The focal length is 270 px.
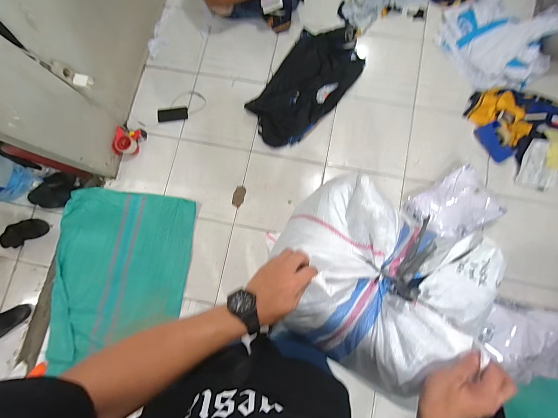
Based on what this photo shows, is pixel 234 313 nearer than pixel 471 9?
Yes

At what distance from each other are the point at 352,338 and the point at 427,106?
4.513 feet

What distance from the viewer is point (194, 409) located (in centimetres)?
29.2

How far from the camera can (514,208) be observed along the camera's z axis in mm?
1382

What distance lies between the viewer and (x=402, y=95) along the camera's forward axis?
1.438 metres

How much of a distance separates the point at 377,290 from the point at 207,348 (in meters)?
0.315

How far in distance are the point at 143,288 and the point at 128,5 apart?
1415 mm

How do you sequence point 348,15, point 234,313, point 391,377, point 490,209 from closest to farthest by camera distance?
point 234,313, point 391,377, point 490,209, point 348,15

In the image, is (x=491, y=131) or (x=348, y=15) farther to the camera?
(x=348, y=15)

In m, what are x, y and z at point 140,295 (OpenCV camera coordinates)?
(-0.688, 0.429, 1.327)

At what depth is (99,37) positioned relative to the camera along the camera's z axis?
1199 millimetres

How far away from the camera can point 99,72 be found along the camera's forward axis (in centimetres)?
121.0

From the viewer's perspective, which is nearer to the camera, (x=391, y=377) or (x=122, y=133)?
(x=391, y=377)

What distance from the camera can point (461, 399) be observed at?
1.256 ft

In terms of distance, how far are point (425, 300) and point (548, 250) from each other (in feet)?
4.598

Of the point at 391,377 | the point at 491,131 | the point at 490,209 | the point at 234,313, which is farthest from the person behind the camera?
the point at 491,131

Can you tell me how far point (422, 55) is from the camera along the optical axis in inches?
57.91

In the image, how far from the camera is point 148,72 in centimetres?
151.1

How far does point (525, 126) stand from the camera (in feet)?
4.326

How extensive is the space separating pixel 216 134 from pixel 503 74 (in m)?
1.517

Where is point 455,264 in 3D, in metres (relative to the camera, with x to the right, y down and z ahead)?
(0.314, 0.100, 0.478)

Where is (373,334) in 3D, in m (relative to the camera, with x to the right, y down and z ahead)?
(0.171, 0.228, 0.483)

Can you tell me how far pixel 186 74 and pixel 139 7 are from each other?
37.5cm
